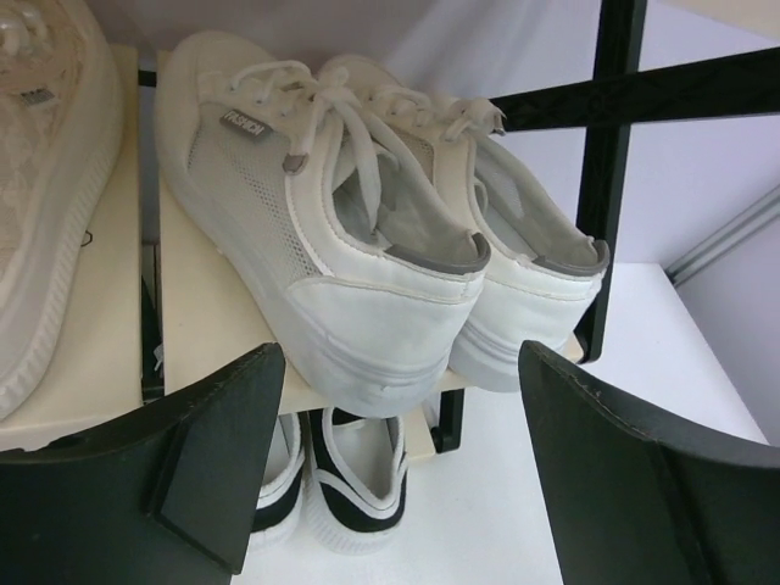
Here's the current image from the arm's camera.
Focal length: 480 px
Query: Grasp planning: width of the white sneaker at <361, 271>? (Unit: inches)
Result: 3.7 inches
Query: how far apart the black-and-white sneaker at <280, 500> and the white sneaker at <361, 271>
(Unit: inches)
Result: 8.0 inches
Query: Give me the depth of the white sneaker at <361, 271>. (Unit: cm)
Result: 17.4 centimetres
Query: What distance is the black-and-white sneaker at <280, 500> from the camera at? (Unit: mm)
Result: 306 millimetres
